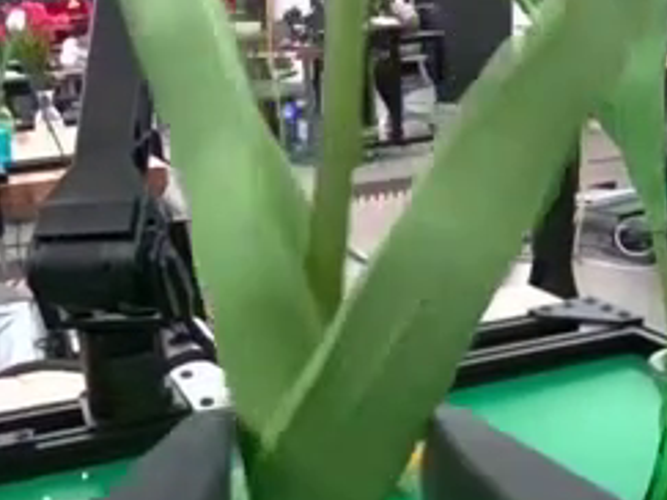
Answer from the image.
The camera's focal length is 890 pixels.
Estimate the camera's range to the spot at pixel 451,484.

About 92 millimetres.

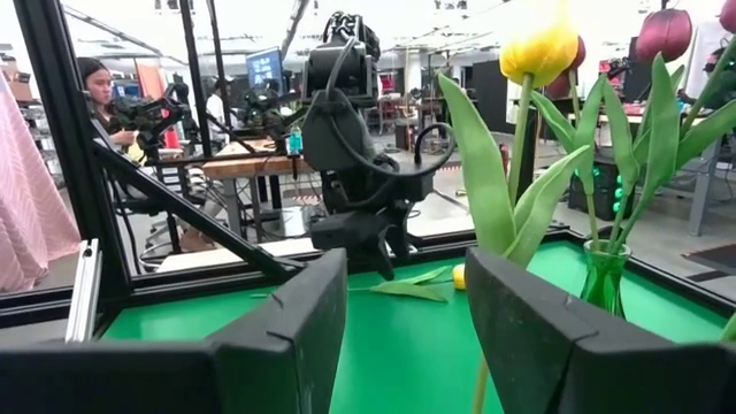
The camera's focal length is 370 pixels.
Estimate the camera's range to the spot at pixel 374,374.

About 373 millimetres.

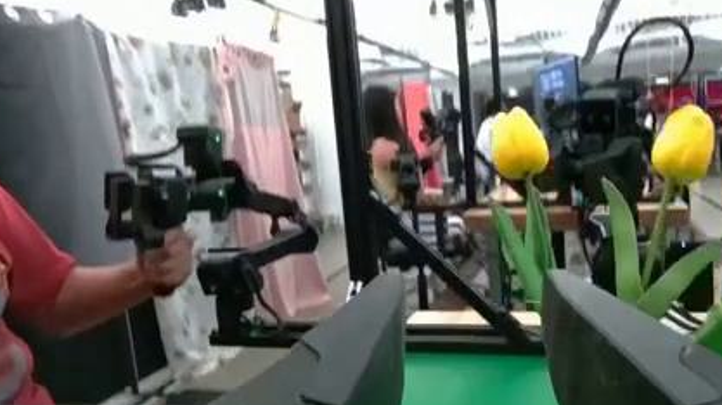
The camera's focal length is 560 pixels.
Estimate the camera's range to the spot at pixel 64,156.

About 2382 millimetres.

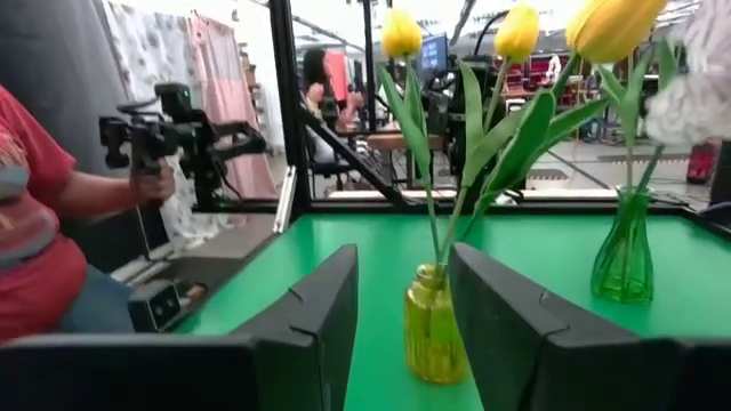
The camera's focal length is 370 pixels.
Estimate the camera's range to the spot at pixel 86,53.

About 2072 millimetres.

